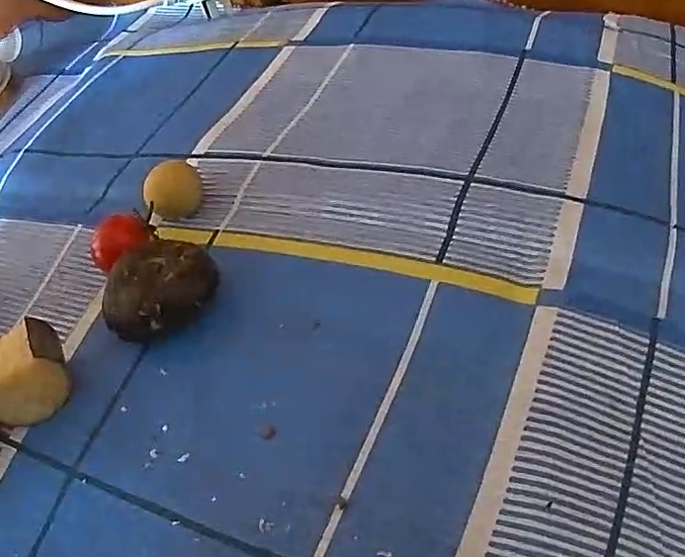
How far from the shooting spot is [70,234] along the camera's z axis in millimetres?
269

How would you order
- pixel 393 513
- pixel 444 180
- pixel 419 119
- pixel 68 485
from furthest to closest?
1. pixel 419 119
2. pixel 444 180
3. pixel 68 485
4. pixel 393 513

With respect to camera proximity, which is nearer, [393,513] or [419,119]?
[393,513]

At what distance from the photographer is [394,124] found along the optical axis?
0.870ft

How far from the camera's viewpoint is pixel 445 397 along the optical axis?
0.576ft

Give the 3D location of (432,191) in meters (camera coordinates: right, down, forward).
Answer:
(0.034, -0.034, 0.231)

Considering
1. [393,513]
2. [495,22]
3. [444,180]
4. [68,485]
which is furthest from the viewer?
[495,22]

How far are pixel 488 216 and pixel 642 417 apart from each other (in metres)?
0.092

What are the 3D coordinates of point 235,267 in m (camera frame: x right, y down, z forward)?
(-0.040, -0.005, 0.230)

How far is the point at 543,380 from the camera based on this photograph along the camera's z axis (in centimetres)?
17.1

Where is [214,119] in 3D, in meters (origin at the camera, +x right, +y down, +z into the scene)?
(-0.063, -0.084, 0.301)

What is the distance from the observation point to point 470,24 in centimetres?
31.5

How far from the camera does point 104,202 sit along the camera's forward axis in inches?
10.94

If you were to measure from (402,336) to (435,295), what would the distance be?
19 mm

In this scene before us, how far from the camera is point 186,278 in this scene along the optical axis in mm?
203

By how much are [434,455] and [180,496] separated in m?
0.078

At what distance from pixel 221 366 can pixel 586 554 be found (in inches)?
5.10

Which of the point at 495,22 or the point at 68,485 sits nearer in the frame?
the point at 68,485

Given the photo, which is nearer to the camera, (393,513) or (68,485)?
(393,513)

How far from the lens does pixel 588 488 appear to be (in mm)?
148

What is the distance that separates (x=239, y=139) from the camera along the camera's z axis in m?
0.283

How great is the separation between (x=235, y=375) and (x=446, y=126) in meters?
0.140

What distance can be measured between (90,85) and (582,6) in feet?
1.016
